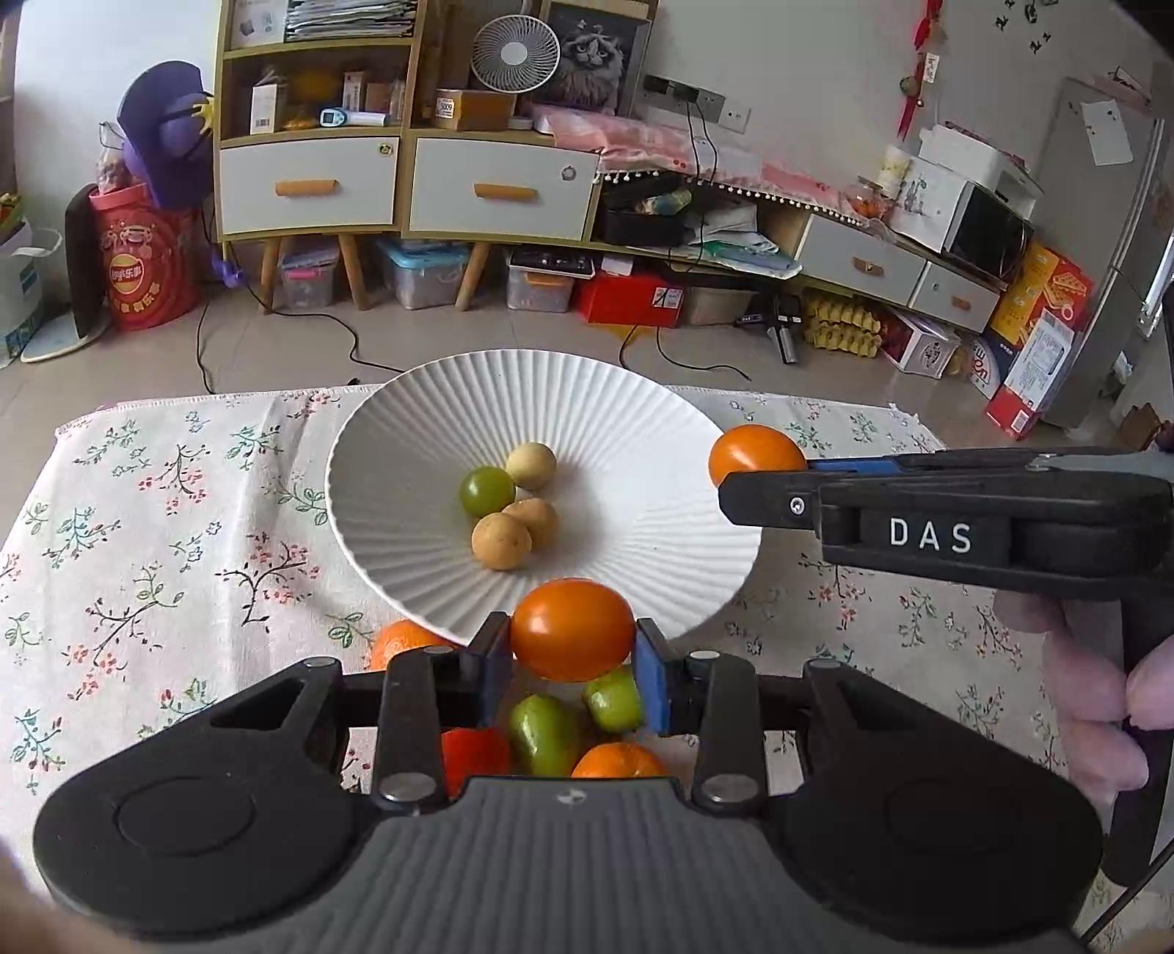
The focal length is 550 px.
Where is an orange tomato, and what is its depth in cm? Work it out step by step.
Location: (571, 632)
Opposite edges: (570, 683), (575, 577)
Span in the image = √((575 - 570)² + (683 - 577)²) = 106 px
Actual span ≈ 2.9 cm
Depth = focal length × actual span / span in the image = 550 × 2.9 / 106 = 15.0 cm
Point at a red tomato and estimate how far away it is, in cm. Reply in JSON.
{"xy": [478, 756], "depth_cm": 16.6}
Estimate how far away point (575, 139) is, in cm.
88.5
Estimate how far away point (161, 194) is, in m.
0.720
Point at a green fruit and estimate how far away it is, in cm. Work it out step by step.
Location: (486, 490)
Opposite edges: (461, 502), (511, 477)
Span in the image = √((511 - 461)² + (502 - 477)²) = 56 px
Actual span ≈ 2.7 cm
Depth = focal length × actual span / span in the image = 550 × 2.7 / 56 = 26.5 cm
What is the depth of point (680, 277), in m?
1.158
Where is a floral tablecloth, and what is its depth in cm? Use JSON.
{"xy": [147, 558], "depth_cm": 21.5}
